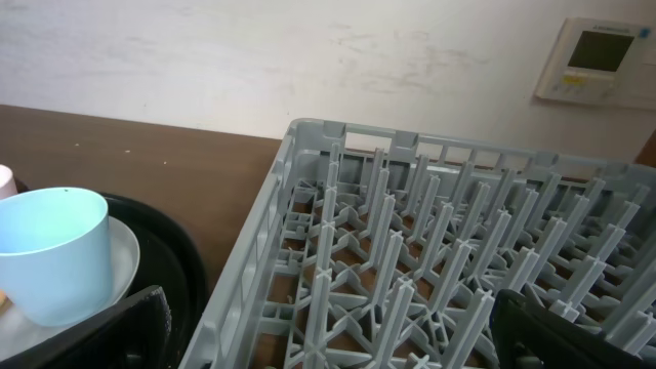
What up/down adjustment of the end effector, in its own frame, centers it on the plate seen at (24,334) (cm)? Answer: Down by 13.0cm.
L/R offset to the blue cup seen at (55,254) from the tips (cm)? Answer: Left by 16.9cm.
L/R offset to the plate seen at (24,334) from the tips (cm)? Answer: Left by 22.1cm.
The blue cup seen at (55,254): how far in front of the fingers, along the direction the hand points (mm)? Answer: About 96mm.
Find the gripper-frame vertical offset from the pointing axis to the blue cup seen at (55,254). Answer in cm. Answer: Down by 5.5cm.
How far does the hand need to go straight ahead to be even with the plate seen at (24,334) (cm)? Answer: About 10.1cm.
